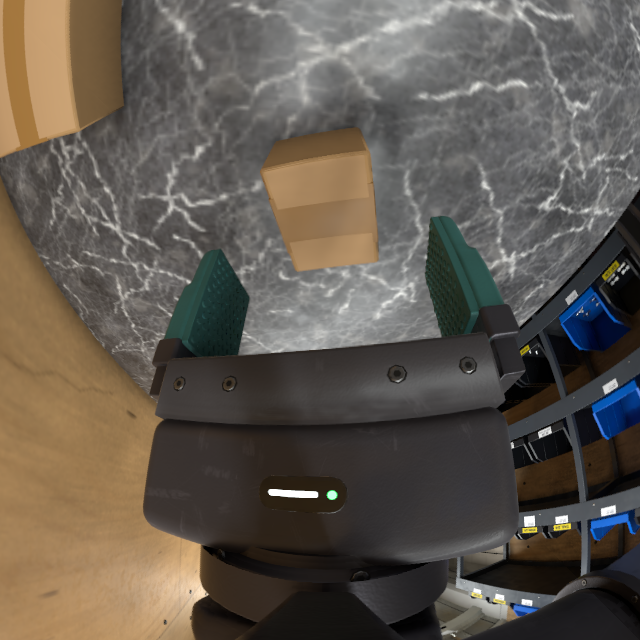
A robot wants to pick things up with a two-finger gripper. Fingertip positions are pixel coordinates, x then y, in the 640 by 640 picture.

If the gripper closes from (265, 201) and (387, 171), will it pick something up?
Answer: Yes

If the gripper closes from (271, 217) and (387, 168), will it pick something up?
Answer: Yes

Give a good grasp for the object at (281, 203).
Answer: [[268, 204], [387, 187]]

